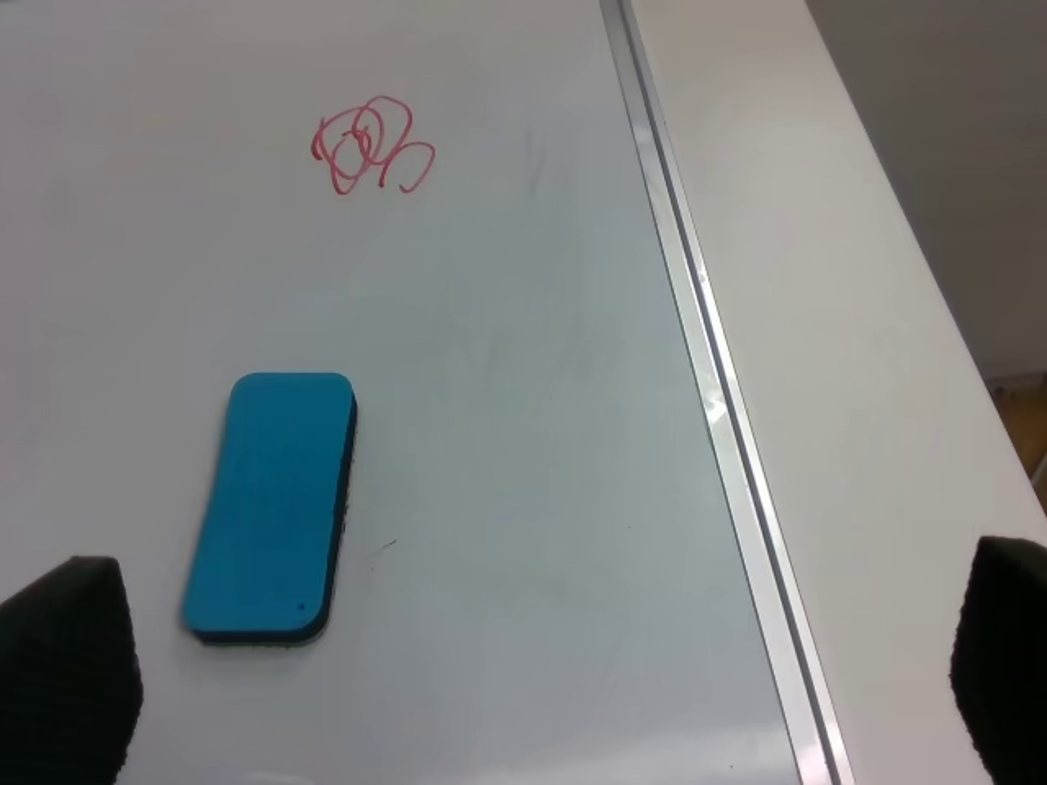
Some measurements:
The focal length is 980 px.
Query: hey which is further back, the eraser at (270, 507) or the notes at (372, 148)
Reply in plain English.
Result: Out of the eraser at (270, 507) and the notes at (372, 148), the one further from the camera is the notes.
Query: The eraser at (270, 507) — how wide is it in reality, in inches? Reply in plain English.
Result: A gripper closing on the eraser at (270, 507) needs an opening of about 2.3 in.
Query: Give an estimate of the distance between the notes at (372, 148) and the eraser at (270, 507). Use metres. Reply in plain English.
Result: The vector from the notes at (372, 148) to the eraser at (270, 507) has a length of 0.253 m.
